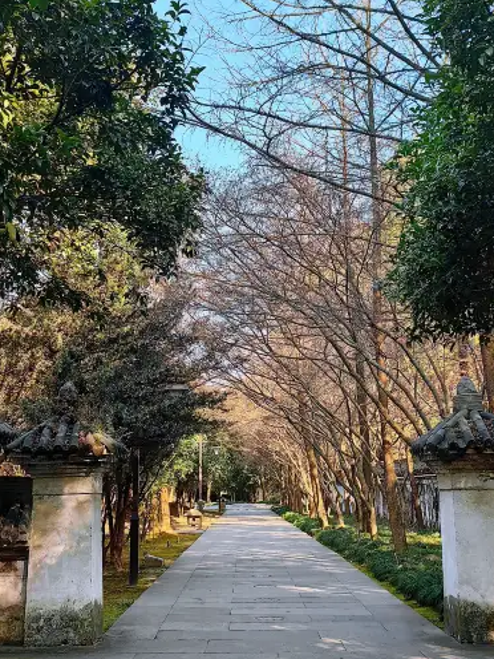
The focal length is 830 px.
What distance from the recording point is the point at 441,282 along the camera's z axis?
765cm

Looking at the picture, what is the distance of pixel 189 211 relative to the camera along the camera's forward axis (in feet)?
26.3

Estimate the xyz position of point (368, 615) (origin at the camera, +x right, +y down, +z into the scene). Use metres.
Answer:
(1.56, 3.66, 10.81)

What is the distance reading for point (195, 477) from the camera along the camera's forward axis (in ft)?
200

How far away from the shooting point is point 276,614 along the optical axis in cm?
1107

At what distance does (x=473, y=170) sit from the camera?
6.75 m

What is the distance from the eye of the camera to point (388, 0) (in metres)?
8.15

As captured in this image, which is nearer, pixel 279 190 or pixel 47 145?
pixel 47 145

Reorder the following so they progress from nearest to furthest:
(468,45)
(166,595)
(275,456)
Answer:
1. (468,45)
2. (166,595)
3. (275,456)

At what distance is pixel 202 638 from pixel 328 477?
29258 mm

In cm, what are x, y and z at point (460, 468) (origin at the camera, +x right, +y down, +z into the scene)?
(217, 141, 857)

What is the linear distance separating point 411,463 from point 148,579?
16.6 m

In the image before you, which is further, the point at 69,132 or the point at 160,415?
the point at 160,415

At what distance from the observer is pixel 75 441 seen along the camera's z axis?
868 centimetres

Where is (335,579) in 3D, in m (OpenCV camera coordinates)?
(1.58, 4.47, 15.07)

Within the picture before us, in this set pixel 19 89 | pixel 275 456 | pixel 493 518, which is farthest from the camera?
pixel 275 456

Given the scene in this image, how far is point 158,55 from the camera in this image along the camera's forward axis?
285 inches

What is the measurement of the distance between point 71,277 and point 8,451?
16.8 ft

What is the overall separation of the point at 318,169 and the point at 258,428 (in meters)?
33.8

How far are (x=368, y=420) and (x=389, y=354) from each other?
79.0 inches

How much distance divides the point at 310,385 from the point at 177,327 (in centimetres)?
943

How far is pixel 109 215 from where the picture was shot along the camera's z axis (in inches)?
306

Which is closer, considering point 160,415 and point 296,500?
point 160,415
